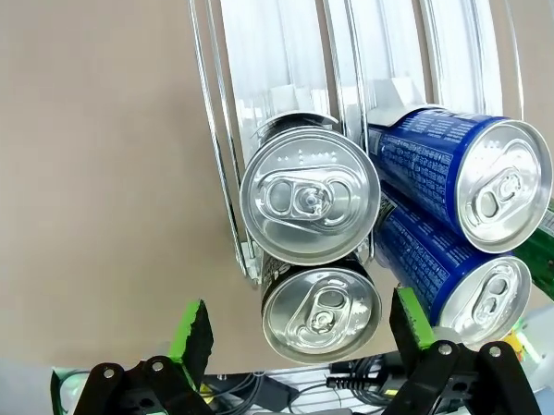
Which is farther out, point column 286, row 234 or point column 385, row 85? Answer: point column 385, row 85
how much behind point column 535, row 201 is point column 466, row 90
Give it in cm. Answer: 11.5 centimetres
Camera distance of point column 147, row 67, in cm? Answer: 21.7 centimetres
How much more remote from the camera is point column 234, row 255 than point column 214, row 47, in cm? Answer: 5.5 centimetres
